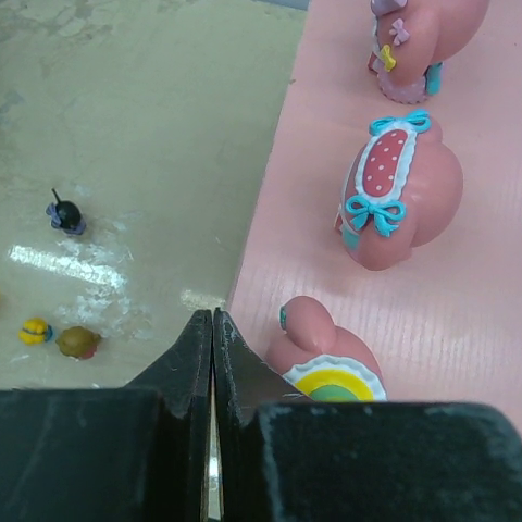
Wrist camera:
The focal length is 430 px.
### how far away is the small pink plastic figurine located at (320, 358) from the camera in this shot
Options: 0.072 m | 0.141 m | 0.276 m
0.141 m

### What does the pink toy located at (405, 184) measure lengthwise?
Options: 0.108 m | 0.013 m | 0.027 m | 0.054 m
0.054 m

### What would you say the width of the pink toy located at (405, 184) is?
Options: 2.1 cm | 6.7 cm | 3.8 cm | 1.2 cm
3.8 cm

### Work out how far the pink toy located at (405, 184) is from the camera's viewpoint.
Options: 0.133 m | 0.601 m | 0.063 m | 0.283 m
0.133 m

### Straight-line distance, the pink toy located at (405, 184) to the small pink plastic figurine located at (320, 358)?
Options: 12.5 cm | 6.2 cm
6.2 cm

